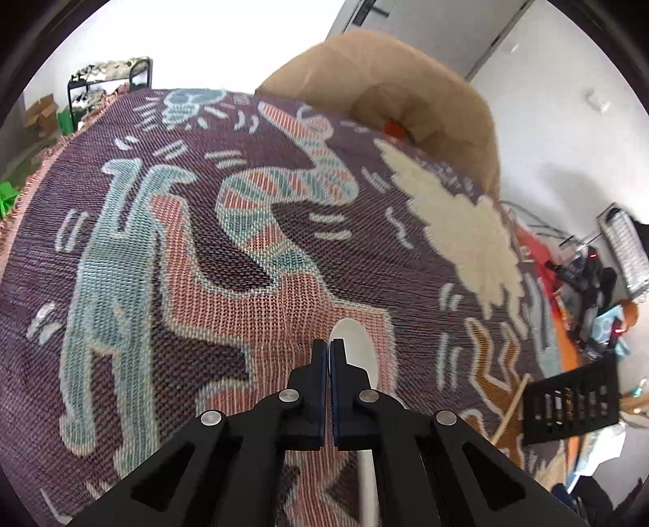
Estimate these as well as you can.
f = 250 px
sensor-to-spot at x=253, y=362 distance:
12.4 cm
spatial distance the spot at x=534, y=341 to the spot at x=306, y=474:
32.2 cm
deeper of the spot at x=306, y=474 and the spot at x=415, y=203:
The spot at x=415, y=203
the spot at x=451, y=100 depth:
38.9 cm
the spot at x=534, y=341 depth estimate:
24.1 cm
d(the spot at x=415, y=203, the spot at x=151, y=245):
24.9 cm
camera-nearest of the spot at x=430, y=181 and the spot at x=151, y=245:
The spot at x=151, y=245
